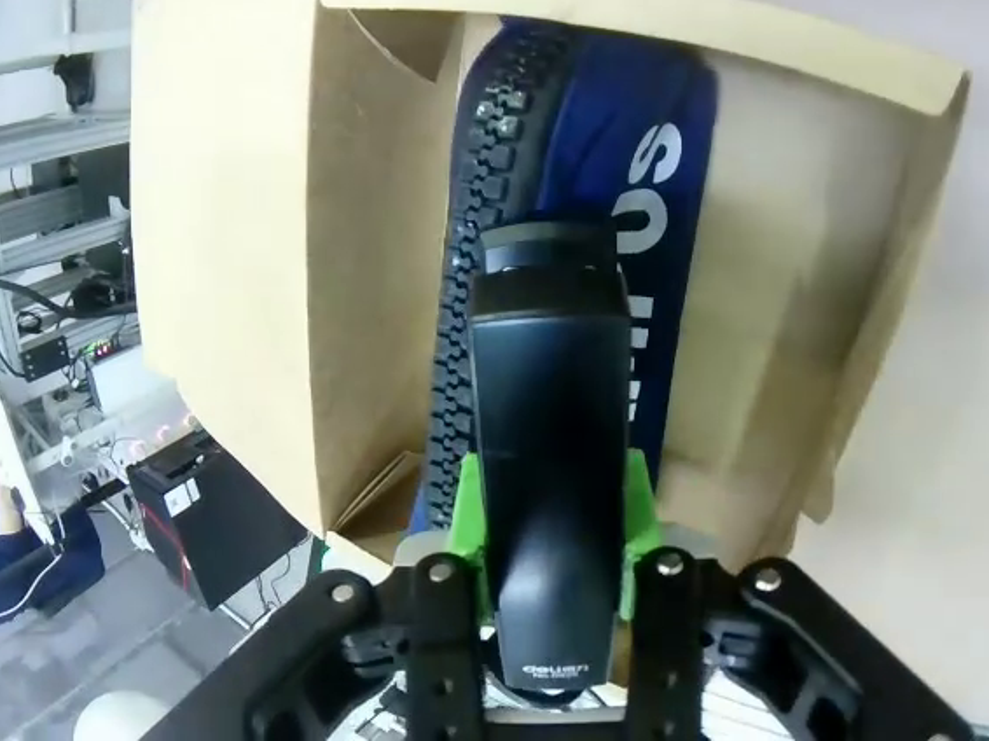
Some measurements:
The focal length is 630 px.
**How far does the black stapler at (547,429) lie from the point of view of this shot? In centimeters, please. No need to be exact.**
I'd say 10 cm.

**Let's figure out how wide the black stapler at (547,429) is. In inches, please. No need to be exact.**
Maybe 1 in.

